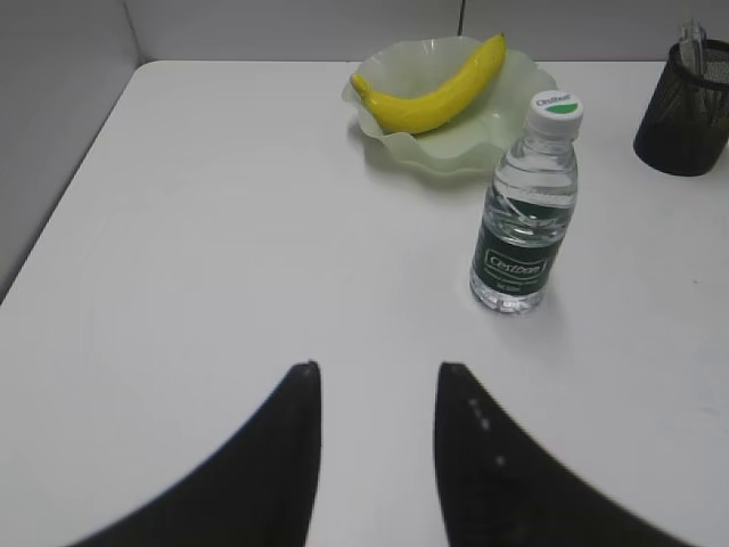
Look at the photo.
**Question:** How far does the pen holder at pixel (684,114) sit from the spot at (169,282)?
A: 97.7 cm B: 47.6 cm C: 200.5 cm
**Answer:** B

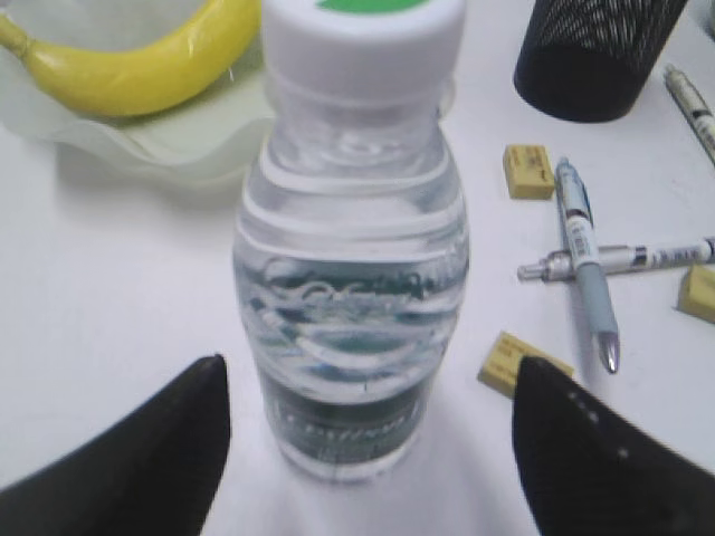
**Question:** How far does the spot at (509,401) sit from the spot at (29,65)?
A: 28.2 cm B: 41.0 cm
**Answer:** A

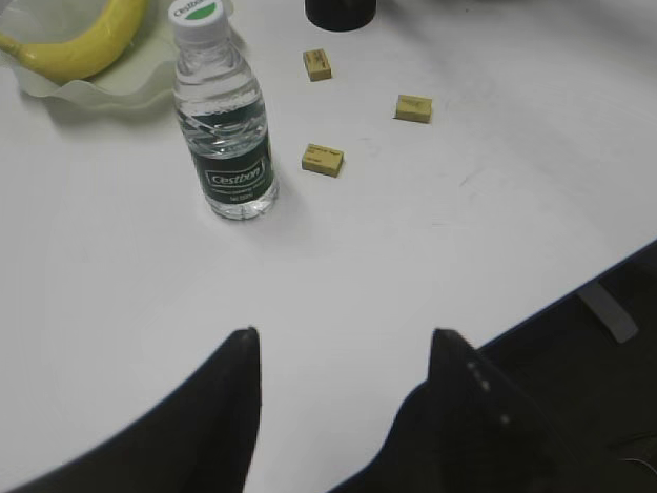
**Question:** How far does the spot at (22,366) sit from the spot at (305,375)?
A: 19.0 cm B: 123.2 cm C: 35.4 cm D: 66.0 cm
**Answer:** A

